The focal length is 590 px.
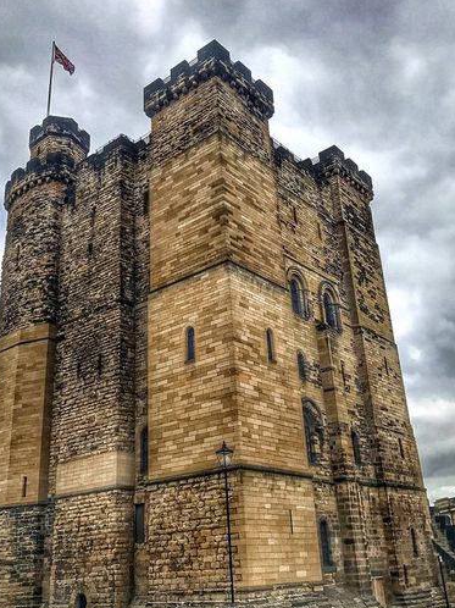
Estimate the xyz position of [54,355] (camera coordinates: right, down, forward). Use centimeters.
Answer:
(-652, 195, 2227)

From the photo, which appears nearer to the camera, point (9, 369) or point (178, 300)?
point (178, 300)

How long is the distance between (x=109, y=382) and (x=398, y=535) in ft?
37.7

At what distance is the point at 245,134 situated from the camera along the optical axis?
2105 centimetres

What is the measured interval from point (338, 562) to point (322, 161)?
667 inches

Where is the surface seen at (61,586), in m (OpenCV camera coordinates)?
(-5.12, 8.70, 18.27)

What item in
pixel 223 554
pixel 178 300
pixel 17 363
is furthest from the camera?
pixel 17 363

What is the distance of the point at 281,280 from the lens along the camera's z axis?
781 inches

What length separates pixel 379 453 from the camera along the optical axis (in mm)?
22153

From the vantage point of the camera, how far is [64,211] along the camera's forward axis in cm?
2479

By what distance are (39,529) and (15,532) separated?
90cm

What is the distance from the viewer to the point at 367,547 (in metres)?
19.8

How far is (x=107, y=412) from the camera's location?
63.6 feet

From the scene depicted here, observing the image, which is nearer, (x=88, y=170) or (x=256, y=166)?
(x=256, y=166)

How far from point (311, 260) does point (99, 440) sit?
10.5 m

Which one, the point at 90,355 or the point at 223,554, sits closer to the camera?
the point at 223,554

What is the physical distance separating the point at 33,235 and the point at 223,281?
10584 millimetres

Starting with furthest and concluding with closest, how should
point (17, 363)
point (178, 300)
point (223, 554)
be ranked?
point (17, 363)
point (178, 300)
point (223, 554)

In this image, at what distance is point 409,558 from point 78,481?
11860mm

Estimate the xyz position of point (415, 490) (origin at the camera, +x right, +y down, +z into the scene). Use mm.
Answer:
(7320, 7246, 23289)

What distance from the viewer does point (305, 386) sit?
20.5m

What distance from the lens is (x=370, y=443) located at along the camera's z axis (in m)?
22.4

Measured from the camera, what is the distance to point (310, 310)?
72.7 feet
